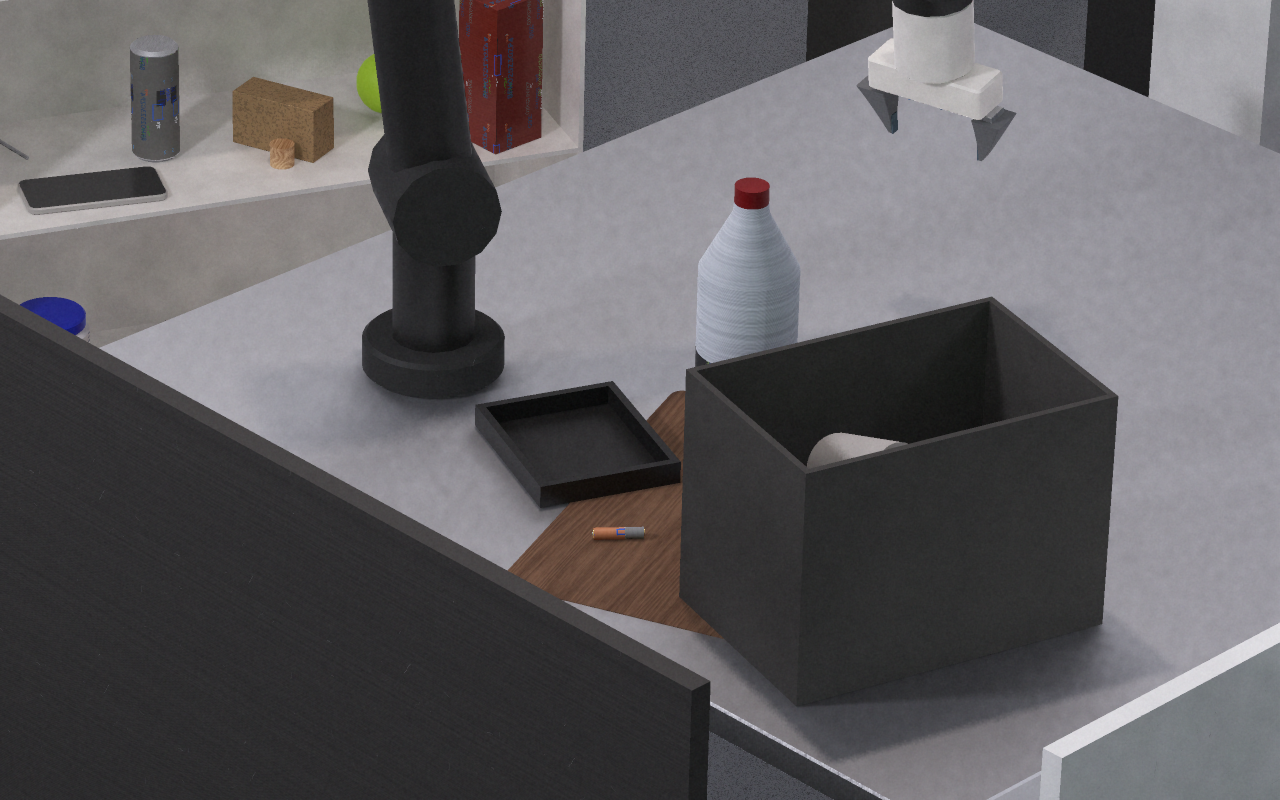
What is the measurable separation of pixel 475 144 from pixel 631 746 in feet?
7.003

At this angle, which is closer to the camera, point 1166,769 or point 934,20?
point 1166,769

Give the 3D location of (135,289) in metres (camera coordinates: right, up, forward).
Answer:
(-0.577, 0.126, 6.645)

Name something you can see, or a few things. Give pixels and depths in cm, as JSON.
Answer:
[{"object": "tray", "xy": [577, 444], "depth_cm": 518.1}]

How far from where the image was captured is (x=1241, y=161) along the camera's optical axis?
572.8 centimetres

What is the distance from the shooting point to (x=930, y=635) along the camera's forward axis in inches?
190.56

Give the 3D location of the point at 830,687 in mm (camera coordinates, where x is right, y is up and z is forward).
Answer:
(158, -238, 4811)

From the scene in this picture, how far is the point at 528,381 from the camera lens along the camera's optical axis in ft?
17.361

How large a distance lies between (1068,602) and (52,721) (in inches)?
34.50

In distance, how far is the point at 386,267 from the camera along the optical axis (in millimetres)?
5485

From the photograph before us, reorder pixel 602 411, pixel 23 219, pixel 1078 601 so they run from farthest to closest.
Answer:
pixel 23 219
pixel 602 411
pixel 1078 601

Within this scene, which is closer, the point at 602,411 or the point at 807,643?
the point at 807,643

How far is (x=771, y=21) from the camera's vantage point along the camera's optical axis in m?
7.453

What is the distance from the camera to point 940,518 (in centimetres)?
478.9

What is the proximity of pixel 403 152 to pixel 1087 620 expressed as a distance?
2.490ft

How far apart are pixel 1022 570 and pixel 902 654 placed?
125 millimetres

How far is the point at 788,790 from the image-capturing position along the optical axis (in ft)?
19.129

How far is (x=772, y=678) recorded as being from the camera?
4.830 meters
